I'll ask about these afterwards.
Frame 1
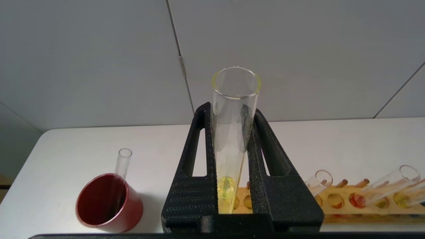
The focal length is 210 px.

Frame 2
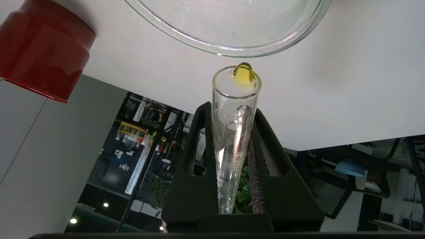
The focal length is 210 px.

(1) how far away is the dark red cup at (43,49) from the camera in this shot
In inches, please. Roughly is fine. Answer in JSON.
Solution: {"result_in": 8}
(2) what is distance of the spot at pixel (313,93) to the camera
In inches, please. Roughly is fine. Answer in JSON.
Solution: {"result_in": 8}
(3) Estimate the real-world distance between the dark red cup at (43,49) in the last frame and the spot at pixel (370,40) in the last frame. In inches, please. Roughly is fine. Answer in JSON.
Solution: {"result_in": 11}
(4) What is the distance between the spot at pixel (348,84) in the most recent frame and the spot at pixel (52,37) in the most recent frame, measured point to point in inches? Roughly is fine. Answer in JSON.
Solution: {"result_in": 11}
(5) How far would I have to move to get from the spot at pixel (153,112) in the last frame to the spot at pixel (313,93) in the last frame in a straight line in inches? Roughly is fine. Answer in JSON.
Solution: {"result_in": 115}
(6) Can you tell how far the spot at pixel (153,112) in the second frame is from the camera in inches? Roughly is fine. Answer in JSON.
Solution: {"result_in": 117}
